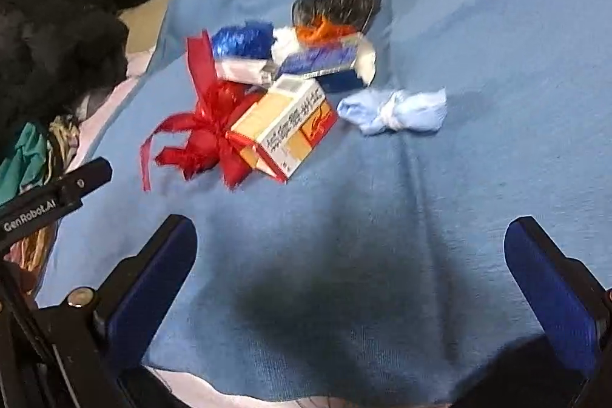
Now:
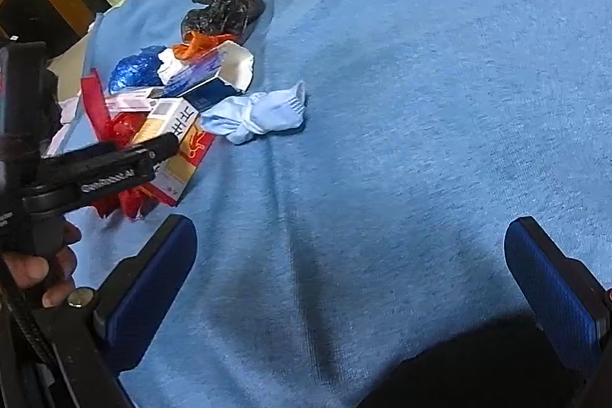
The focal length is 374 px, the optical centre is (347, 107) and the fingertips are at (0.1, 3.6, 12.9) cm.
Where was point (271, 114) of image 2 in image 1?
[416, 114]
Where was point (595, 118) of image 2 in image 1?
out of view
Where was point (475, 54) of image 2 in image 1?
[592, 94]
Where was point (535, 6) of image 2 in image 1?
out of view
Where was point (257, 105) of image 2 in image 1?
[402, 103]
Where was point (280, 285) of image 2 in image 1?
[412, 272]
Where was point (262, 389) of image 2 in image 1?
[378, 365]
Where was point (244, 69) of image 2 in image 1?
[365, 64]
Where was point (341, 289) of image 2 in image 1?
[468, 281]
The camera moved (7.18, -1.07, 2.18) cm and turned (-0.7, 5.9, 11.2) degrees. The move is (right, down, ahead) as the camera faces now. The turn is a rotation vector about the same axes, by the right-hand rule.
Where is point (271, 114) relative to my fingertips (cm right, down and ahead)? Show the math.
Same point in image 1: (416, 114)
Lens distortion: small
Corrected for the turn = (416, 114) rotated by (0.7, -5.9, -11.2) degrees = (377, 100)
Shift in x = 377 − 271 = 106 px
Pixels from centre = 377 − 347 = 30 px
Depth = (focal length × move right − pixels from centre × move ahead) ÷ shift = (374 × 7.18 − 30 × 2.18) ÷ 106 = (2685.32 − 65.4) ÷ 106 = 2619.92 ÷ 106 = 24.7 cm
Right of the camera = (x − centre x) × depth ÷ focal length = (271 − 347) × 24.7 ÷ 374 = -5.0 cm
Down from the camera = (y − centre y) × depth ÷ focal length = (114 − 107) × 24.7 ÷ 374 = 0.5 cm
From the fingertips = (right, down, depth) − fingertips = (-5.0, 0.5, 24.7) − (0.1, 3.6, 12.9) = (-5.1, -3.1, 11.8) cm
Between the fingers? no
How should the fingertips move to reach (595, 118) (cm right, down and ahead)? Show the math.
Same point in image 1: out of view, so can't triangulate
Depth ≈ 17.3 cm
Right of the camera ≈ 13.7 cm
Down from the camera ≈ 0.6 cm
From the fingertips = (right, down, depth) − fingertips = (13.7, 0.6, 17.3) − (0.1, 3.6, 12.9) = (13.6, -3.0, 4.4) cm
Between the fingers? no
